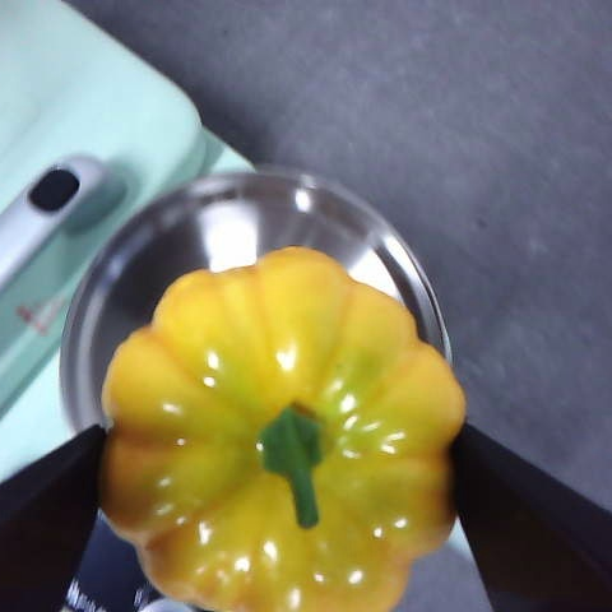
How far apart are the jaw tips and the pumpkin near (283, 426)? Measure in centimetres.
2.9 centimeters.

